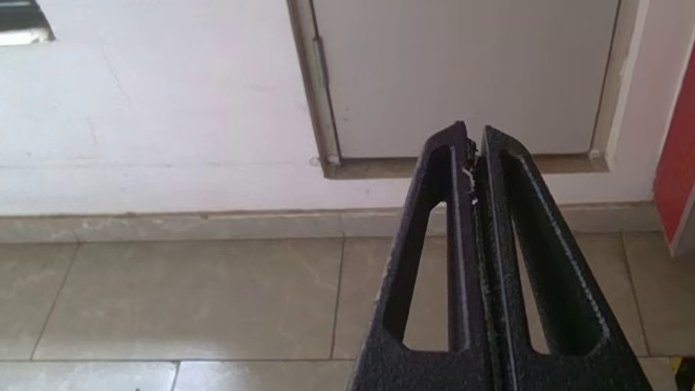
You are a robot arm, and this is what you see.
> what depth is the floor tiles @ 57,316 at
Depth: 145.8 centimetres.
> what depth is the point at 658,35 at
Depth: 106.2 centimetres.
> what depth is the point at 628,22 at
Depth: 108.4 centimetres.
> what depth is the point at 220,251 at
Depth: 150.8 centimetres.
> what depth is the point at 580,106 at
Depth: 122.8 centimetres.
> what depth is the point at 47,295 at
Depth: 149.5 centimetres.
